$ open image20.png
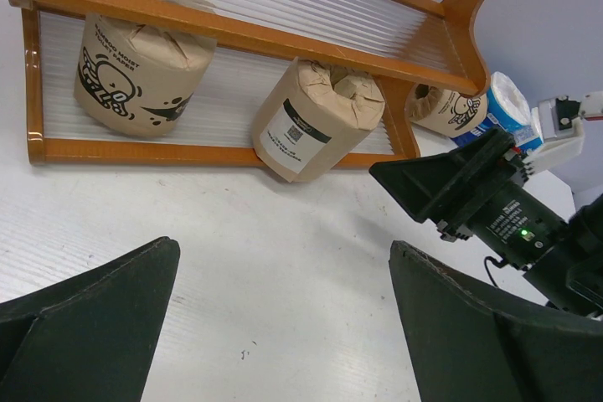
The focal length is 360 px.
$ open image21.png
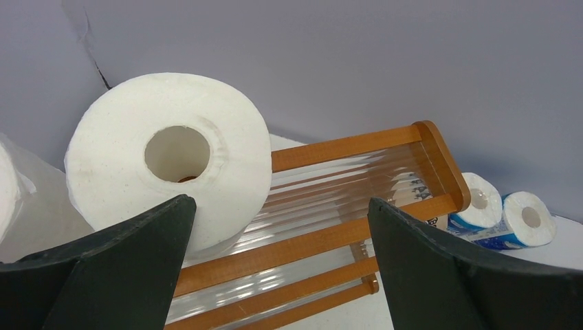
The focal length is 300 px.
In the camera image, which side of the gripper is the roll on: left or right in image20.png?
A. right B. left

B

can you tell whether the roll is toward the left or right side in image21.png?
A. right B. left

B

